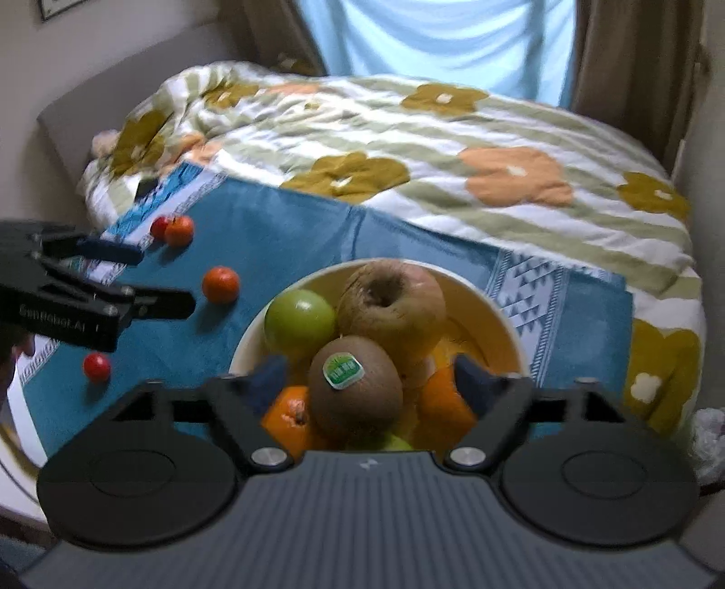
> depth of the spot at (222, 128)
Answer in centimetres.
about 105.5 cm
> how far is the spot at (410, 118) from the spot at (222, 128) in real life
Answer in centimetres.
about 66.7 cm
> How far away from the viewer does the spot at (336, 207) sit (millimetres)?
about 382 mm
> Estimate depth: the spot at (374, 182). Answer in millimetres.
about 736 mm
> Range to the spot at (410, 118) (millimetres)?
about 942 mm
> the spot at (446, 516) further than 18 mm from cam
yes
